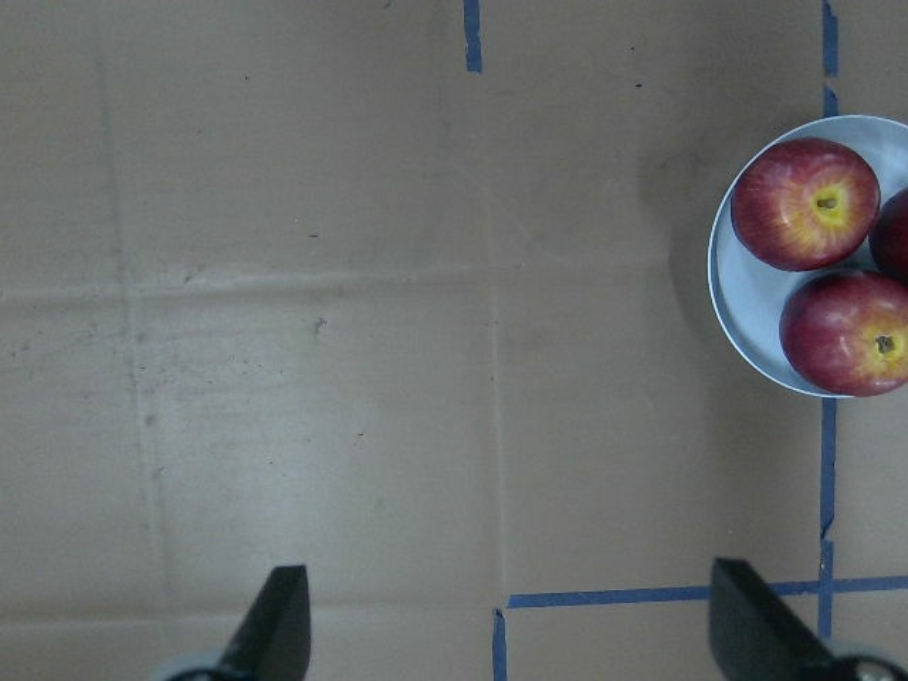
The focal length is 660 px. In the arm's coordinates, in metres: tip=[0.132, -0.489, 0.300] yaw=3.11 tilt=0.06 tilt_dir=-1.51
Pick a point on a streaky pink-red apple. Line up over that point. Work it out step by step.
Streaky pink-red apple: pixel (805, 202)
Where the gripper would land: (480, 406)
Offset right in the picture ≈ 0.183 m
Offset up in the picture ≈ 0.124 m
Picture right, in the arm's axes = (cos(yaw), sin(yaw)) = (cos(3.11), sin(3.11)) = (-1.000, 0.032)
Picture up, in the arm's axes = (-sin(yaw), cos(yaw)) = (-0.032, -1.000)
Move = offset right × picture right + offset up × picture up = 0.183 × (-1.000, 0.032) + 0.124 × (-0.032, -1.000) = (-0.187, -0.118) m
Target = tip + move = (0.132, -0.489) + (-0.187, -0.118) = (-0.055, -0.607) m
Distance to move = √((-0.187)² + (-0.118)²) = 0.221 m
Lined up already (within 0.02 m)? 0.221 ≥ 0.02, so no
